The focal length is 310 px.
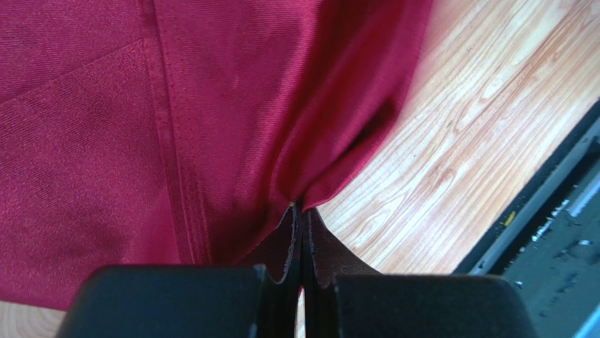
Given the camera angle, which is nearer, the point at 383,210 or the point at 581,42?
the point at 383,210

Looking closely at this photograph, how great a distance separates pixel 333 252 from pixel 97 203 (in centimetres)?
10.3

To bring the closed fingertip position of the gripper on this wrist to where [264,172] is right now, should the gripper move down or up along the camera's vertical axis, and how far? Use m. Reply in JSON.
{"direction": "up", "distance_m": 0.019}

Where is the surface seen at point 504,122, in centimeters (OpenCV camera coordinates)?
(12.5, -3.1, 18.8)

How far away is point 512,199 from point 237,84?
195 mm

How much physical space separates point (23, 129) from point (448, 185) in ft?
0.68

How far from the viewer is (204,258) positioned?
5.68 inches

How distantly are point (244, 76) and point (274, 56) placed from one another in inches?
0.64

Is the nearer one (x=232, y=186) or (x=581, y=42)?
(x=232, y=186)

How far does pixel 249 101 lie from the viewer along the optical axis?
137mm

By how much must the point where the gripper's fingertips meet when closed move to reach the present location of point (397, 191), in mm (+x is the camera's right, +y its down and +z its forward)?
(54, -8, 24)

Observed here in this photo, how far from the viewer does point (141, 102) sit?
0.409ft

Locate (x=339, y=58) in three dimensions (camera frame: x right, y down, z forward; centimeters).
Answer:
(1.7, -5.4, 14.4)

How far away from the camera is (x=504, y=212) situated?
0.21m

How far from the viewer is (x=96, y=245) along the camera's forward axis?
5.09 inches

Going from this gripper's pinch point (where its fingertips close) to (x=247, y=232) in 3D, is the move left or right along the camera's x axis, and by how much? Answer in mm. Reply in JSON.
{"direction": "left", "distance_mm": 27}

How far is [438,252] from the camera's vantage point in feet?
0.64

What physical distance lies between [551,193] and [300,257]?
0.752 ft

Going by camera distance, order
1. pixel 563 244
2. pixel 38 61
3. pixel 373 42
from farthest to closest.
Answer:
pixel 563 244 → pixel 373 42 → pixel 38 61

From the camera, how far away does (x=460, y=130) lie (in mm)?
179

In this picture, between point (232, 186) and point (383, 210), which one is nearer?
point (232, 186)

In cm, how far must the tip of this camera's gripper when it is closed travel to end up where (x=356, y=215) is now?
3.5

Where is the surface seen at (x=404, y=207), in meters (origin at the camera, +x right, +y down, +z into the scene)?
(0.059, 0.021, 0.178)

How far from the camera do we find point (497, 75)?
0.18 meters

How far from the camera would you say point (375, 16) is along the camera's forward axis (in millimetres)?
143

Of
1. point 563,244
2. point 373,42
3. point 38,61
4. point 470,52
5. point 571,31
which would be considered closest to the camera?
point 38,61

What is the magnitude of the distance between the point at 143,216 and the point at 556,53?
0.25 metres
